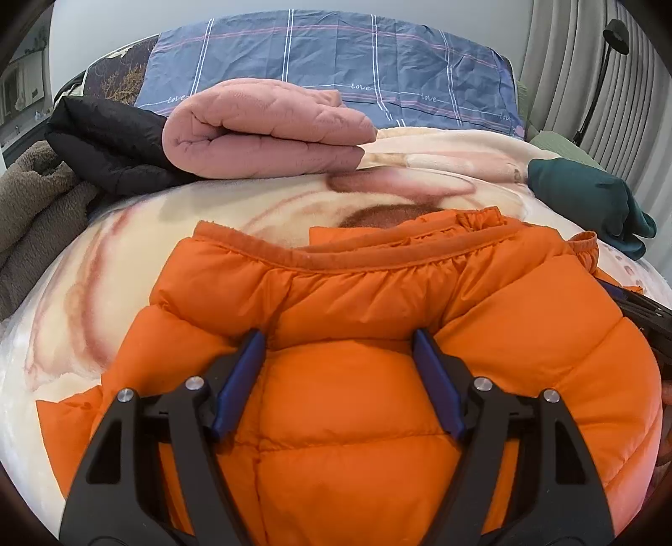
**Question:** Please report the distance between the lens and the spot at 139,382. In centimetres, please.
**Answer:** About 7.6 centimetres

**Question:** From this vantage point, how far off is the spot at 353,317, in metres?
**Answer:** About 0.116 metres

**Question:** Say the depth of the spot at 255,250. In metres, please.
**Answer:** About 0.118 metres

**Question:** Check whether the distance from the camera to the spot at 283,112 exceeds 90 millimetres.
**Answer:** Yes

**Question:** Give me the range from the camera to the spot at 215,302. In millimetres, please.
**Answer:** About 107 millimetres

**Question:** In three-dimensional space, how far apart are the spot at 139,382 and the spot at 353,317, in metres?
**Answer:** About 0.100 metres

